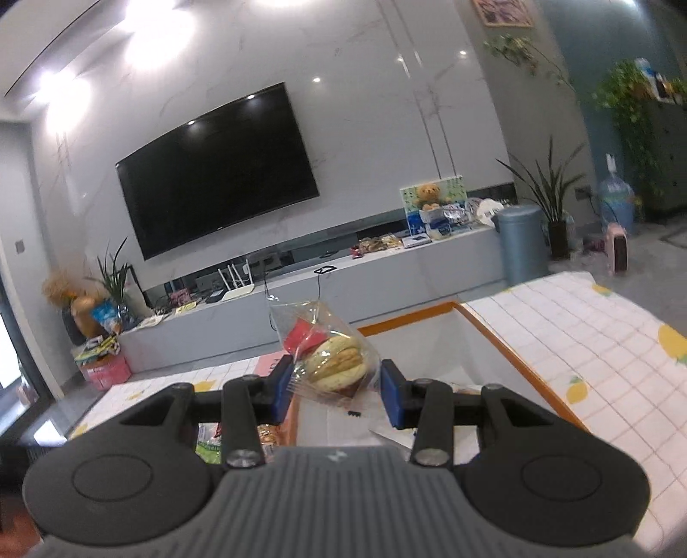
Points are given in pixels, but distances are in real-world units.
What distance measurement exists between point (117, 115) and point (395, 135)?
188.7cm

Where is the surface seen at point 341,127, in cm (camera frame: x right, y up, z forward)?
(1.4, 90.9, 165.2)

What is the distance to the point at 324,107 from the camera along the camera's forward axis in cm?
161.4

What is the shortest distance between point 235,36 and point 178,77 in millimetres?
441

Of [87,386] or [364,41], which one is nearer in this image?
[364,41]

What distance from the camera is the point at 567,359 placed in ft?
1.194

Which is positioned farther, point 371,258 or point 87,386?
point 87,386

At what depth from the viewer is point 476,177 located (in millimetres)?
1735

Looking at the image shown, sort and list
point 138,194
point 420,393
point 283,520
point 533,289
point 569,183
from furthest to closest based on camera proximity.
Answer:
point 138,194 → point 569,183 → point 533,289 → point 420,393 → point 283,520

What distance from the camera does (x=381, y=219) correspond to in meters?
1.830

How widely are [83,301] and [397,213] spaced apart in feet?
7.452

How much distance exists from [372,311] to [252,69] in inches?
62.53

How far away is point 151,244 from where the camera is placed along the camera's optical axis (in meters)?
1.781

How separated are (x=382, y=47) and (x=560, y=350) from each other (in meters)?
1.874

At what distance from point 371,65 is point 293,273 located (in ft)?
4.315

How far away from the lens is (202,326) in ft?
5.724

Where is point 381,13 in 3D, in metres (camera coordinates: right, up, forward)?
(0.255, 1.676, 1.410)

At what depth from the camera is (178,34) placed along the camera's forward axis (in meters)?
1.426

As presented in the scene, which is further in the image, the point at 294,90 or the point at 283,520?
the point at 294,90

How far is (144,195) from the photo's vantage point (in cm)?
168.1

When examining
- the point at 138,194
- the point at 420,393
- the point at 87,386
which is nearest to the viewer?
the point at 420,393

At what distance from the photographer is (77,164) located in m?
1.683

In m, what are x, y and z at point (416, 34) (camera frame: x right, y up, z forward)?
(0.469, 1.542, 1.454)
